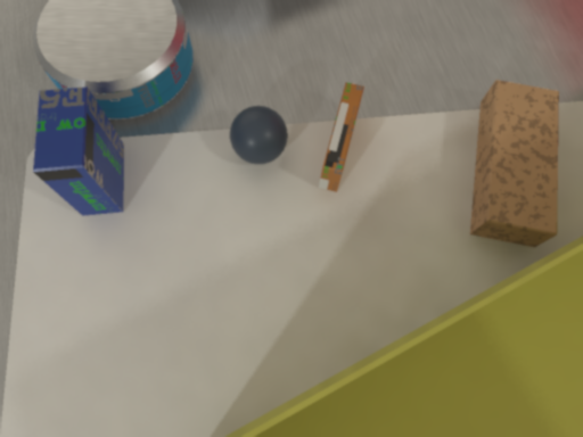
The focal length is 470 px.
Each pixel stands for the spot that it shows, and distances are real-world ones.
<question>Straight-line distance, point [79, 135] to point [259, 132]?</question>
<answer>roughly 8.6 cm</answer>
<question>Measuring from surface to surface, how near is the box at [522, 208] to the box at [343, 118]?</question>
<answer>roughly 7.3 cm</answer>
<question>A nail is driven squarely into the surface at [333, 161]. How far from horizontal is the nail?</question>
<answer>roughly 89 deg</answer>
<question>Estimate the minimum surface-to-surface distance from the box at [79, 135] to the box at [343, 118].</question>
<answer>roughly 10.9 cm</answer>
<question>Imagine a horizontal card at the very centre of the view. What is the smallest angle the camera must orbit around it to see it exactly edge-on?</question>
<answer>roughly 70 deg</answer>
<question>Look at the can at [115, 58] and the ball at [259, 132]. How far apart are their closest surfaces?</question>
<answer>roughly 4.6 cm</answer>
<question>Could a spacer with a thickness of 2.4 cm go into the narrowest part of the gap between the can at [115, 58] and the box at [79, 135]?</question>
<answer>no</answer>
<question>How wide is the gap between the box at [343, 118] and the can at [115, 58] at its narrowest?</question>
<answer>roughly 9.4 cm</answer>
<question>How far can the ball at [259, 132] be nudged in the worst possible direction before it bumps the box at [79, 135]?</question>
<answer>roughly 6.2 cm</answer>
